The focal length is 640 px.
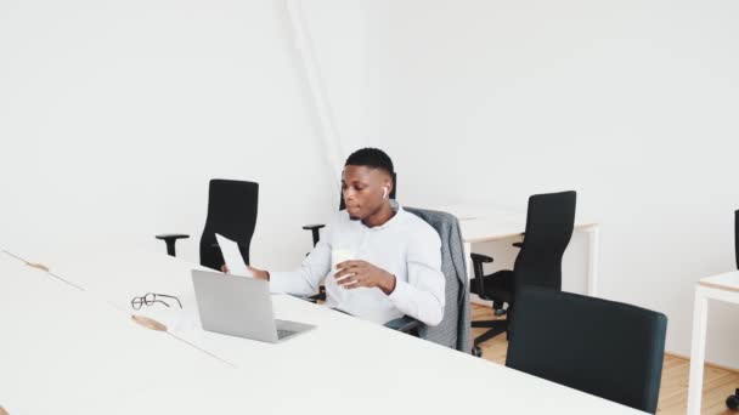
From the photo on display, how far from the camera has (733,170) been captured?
3506mm

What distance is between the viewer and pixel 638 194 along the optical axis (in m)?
3.92

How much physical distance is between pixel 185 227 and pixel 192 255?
219 mm

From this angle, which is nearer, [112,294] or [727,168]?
[112,294]

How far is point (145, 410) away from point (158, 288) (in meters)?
1.16

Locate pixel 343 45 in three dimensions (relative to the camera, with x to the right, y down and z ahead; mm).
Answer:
(-229, -1422, 5582)

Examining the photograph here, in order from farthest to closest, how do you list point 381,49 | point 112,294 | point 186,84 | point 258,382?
point 381,49
point 186,84
point 112,294
point 258,382

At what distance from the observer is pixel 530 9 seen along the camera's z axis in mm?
4434

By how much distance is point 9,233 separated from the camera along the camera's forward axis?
12.7ft

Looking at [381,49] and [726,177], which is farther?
[381,49]

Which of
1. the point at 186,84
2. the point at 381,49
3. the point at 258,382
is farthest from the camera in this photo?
the point at 381,49

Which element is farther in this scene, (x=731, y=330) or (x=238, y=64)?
(x=238, y=64)

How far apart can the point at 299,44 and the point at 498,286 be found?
268 centimetres

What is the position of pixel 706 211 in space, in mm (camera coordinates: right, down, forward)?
(1917, 24, 3619)

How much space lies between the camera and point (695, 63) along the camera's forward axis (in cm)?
362

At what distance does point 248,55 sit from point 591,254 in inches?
115

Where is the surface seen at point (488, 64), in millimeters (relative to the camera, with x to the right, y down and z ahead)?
(883, -1064, 4742)

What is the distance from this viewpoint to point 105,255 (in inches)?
123

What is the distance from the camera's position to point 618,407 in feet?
4.34

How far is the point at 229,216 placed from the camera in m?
3.72

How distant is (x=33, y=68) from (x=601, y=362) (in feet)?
12.5

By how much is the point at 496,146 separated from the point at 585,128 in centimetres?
73

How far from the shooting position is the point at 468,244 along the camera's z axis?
351 cm
